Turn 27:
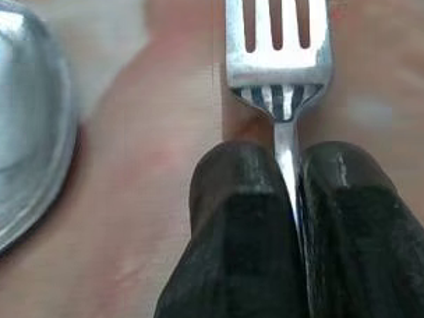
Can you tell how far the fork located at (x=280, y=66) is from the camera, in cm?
13.2 cm.
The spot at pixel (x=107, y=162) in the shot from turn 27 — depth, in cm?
12.4 cm.
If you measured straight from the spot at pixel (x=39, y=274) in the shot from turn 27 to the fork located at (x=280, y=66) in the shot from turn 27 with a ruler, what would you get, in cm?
7.1 cm.
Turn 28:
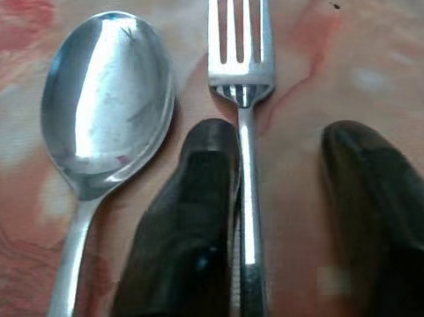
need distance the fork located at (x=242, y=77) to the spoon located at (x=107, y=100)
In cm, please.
4.4 cm.
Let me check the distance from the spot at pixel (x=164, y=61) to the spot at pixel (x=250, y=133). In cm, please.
3.7 cm.
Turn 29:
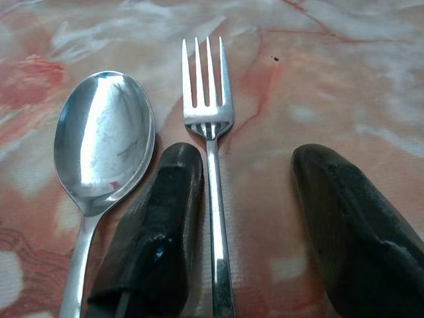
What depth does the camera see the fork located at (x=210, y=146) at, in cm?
11.3 cm.
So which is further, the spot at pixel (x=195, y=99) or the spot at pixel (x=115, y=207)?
The spot at pixel (x=195, y=99).
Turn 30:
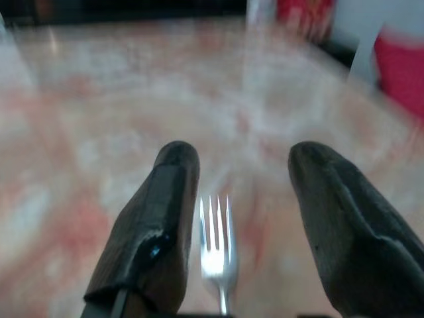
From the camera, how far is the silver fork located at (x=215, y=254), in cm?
17.0 cm.
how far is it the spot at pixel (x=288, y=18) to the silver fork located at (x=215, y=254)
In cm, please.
91.8 cm.
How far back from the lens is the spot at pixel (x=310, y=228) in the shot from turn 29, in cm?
8.9 cm.
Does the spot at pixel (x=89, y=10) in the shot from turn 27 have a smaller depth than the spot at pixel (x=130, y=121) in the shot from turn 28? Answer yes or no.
No.
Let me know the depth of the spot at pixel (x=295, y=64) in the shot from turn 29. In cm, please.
14.6 cm.
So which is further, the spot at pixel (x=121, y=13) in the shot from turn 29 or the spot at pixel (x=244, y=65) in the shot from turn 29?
The spot at pixel (x=121, y=13) in the shot from turn 29.
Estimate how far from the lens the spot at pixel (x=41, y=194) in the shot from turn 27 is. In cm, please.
11.0 cm.
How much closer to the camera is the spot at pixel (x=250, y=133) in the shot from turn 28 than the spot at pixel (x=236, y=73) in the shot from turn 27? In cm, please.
2.4 cm.
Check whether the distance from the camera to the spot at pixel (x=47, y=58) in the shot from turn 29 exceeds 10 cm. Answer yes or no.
Yes.
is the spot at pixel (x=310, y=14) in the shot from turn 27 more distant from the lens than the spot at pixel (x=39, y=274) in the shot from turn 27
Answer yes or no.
Yes.
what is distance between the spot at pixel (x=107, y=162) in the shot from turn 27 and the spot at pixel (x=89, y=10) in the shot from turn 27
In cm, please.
5.2 cm.
